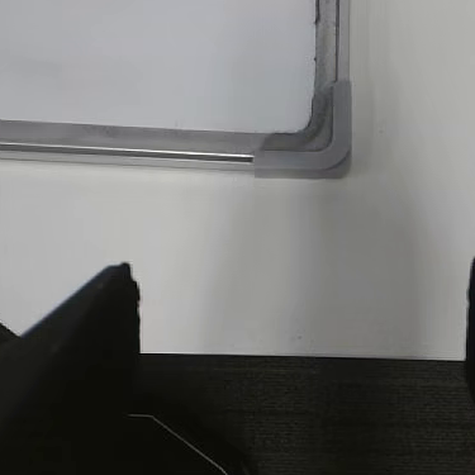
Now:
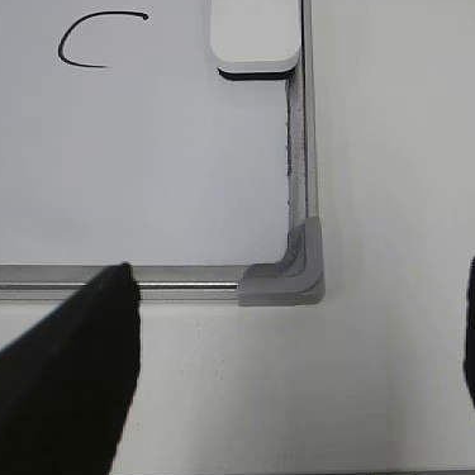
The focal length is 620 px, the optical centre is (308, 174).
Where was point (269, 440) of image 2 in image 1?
[284, 323]
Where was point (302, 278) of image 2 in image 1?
[326, 153]
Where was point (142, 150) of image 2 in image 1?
out of view
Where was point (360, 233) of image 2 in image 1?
[396, 99]
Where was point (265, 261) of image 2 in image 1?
[286, 129]
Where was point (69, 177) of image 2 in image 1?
[55, 13]
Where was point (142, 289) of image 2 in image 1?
[146, 156]
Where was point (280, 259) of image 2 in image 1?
[303, 128]
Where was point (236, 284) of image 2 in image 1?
[252, 156]
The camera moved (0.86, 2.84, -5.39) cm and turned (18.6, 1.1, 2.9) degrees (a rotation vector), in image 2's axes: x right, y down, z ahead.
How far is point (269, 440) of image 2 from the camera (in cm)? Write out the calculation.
Match in image 1: (284, 323)
Lens distortion: small
Corrected for the turn = (284, 323) rotated by (-18.6, -1.1, -2.9) degrees = (282, 565)
Shift in y = 565 - 440 = 125 px
Pixels from centre = 565 - 174 = 391 px
Depth = (focal length * move down - pixels from centre * move ahead) / shift = (620 * 2.84 - 391 * (-5.39)) / 125 = (1760.8 - (-2107.49)) / 125 = 3868.29 / 125 = 30.9 cm
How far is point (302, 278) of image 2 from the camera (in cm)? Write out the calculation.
Match in image 1: (326, 153)
Lens distortion: small
Corrected for the turn = (326, 153) rotated by (-18.6, -1.1, -2.9) degrees = (319, 359)
Shift in y = 359 - 278 = 81 px
Pixels from centre = 359 - 174 = 185 px
Depth = (focal length * move down - pixels from centre * move ahead) / shift = (620 * 2.84 - 185 * (-5.39)) / 81 = (1760.8 - (-997.15)) / 81 = 2757.95 / 81 = 34.0 cm
